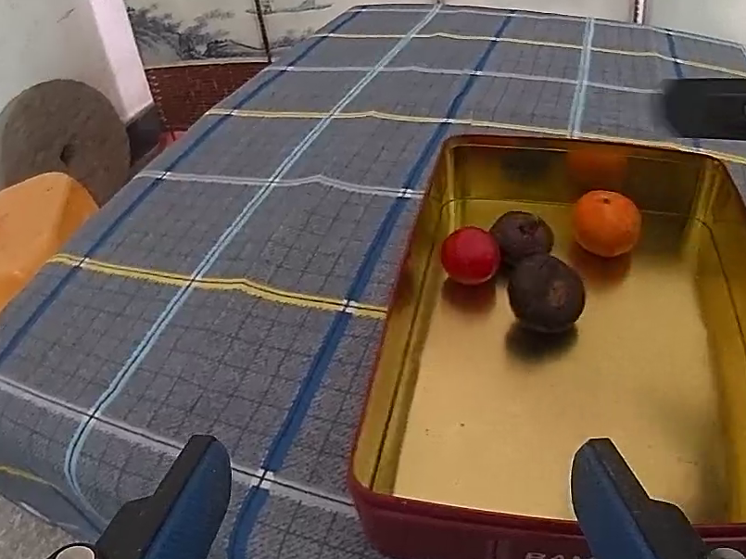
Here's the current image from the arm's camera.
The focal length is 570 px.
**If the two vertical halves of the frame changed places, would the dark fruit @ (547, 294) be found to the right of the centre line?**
no

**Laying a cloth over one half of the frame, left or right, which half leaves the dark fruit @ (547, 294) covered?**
right

